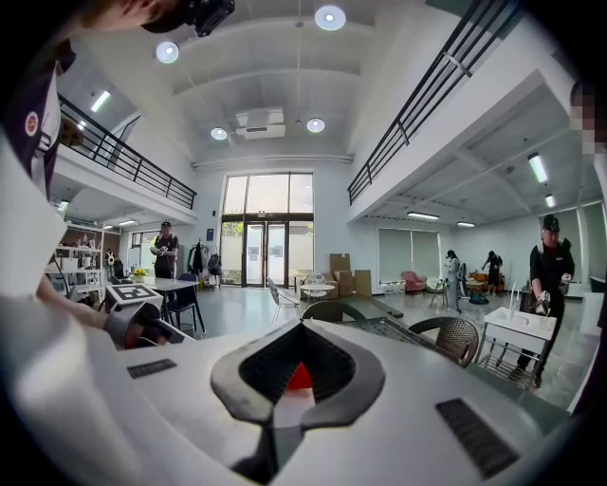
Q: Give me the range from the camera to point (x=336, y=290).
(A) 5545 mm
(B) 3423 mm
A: B
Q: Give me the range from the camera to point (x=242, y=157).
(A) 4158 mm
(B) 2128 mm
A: A
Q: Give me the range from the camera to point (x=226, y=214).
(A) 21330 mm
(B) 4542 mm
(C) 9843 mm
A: B
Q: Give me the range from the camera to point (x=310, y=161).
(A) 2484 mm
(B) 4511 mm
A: B
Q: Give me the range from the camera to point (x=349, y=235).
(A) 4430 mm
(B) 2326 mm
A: A
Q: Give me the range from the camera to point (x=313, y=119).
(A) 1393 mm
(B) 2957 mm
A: B
